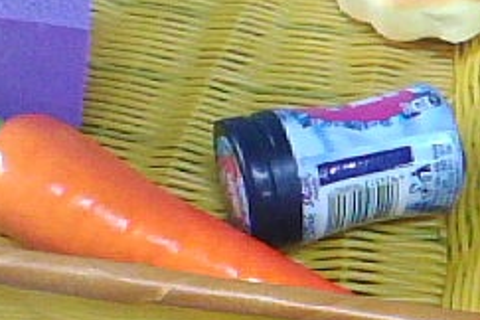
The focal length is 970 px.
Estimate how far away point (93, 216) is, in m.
0.308
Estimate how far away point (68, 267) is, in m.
0.241
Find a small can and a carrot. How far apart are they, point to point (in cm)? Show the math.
Small can: at (309, 172), depth ≈ 32.2 cm
Carrot: at (48, 186), depth ≈ 30.9 cm
Gap across the image ≈ 8.2 cm
Depth gap = 32.2 - 30.9 = 1.3 cm
Distance = √(gap across the image² + depth gap²) = √(8.2² + 1.3²) = 8.3 cm
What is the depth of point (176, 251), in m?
0.305
